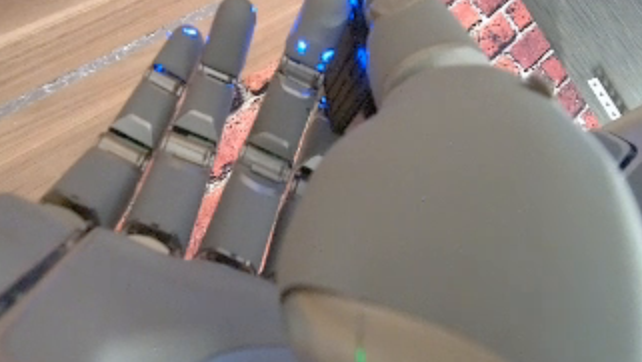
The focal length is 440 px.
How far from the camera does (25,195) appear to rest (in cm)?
45.5

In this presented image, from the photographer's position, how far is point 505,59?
1002mm

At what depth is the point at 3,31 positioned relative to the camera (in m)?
0.218

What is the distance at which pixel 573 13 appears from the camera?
1894 millimetres

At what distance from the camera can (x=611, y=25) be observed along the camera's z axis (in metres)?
1.831

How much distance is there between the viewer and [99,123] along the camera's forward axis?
1.396 ft

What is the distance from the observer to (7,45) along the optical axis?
0.747 ft

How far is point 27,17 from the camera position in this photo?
0.222 m

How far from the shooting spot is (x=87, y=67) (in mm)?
312
